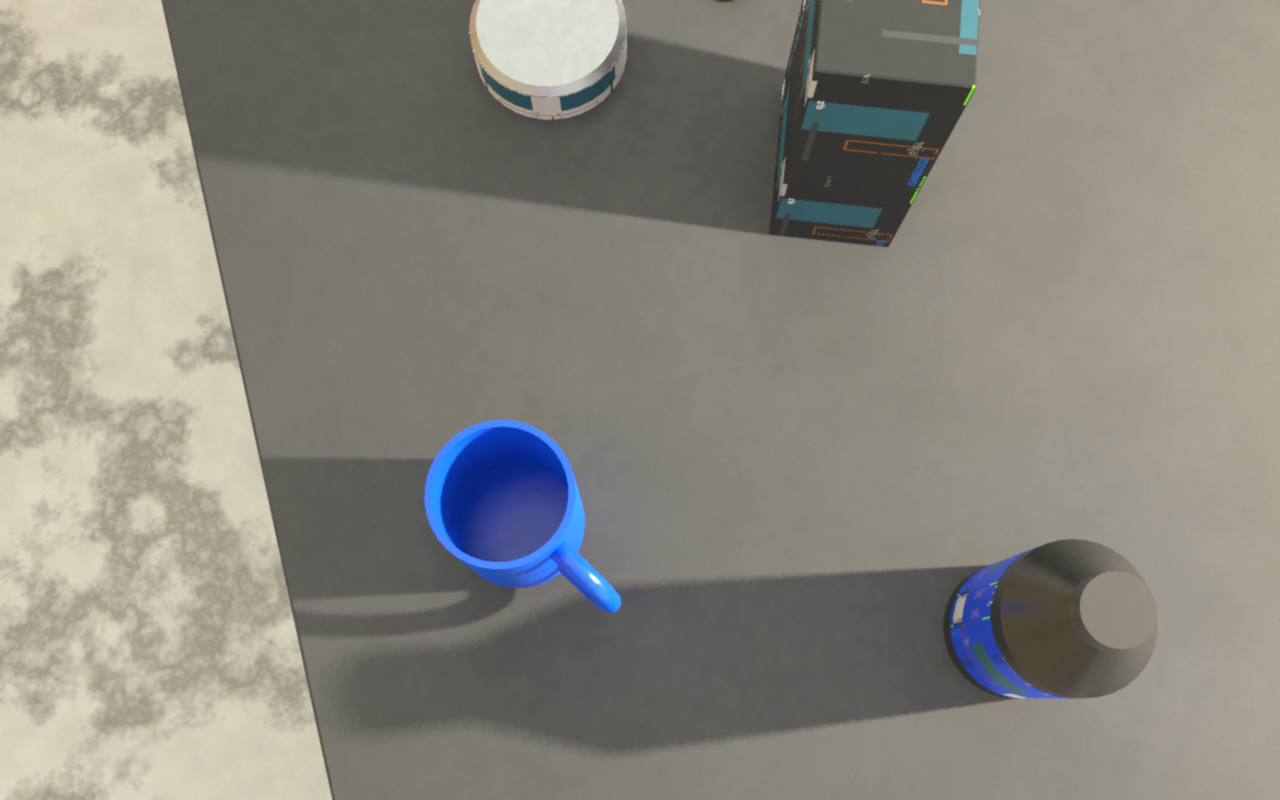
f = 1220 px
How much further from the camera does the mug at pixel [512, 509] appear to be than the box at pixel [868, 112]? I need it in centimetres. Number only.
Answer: 10.6
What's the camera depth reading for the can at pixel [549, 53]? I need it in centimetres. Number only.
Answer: 65.4
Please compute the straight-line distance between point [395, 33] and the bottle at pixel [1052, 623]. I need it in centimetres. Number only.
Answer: 47.2
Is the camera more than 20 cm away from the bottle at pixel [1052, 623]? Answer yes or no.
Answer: Yes.
